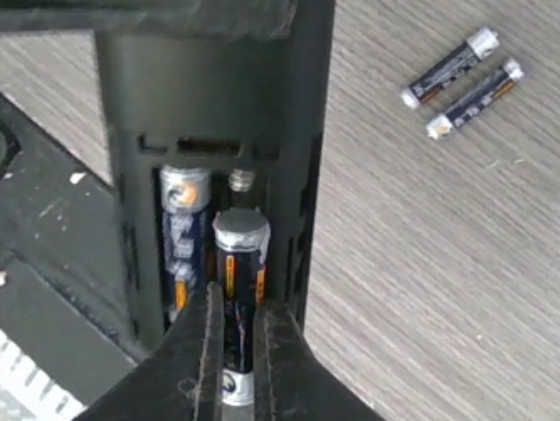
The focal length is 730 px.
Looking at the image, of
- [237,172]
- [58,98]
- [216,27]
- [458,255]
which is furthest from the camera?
[58,98]

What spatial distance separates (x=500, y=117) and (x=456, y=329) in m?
0.091

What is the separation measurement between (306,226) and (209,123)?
1.26 inches

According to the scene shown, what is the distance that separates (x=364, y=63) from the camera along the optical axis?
307mm

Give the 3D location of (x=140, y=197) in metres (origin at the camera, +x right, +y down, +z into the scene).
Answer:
(-0.026, -0.002, 0.136)

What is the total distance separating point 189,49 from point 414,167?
0.673 ft

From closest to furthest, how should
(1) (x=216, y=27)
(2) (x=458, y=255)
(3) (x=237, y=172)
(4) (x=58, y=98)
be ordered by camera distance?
(1) (x=216, y=27) → (3) (x=237, y=172) → (2) (x=458, y=255) → (4) (x=58, y=98)

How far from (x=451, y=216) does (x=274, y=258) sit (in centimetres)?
17.9

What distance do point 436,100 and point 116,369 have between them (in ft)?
0.658

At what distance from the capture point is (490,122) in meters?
0.297

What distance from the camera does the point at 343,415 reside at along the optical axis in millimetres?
85

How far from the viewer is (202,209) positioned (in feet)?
0.440

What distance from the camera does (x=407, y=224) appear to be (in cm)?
31.2

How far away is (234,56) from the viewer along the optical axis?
0.116 meters

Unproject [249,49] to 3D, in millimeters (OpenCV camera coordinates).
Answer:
(-5, -25, 115)

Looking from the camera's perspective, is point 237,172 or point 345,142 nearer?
point 237,172

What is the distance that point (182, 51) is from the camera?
116mm

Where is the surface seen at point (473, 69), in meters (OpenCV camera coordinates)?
(0.077, -0.056, 0.295)

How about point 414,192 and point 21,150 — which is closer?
point 414,192

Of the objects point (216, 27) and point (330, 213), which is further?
point (330, 213)

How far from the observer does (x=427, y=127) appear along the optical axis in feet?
0.969

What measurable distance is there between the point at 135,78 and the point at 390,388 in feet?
0.790

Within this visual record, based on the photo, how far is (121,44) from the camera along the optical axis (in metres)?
0.117
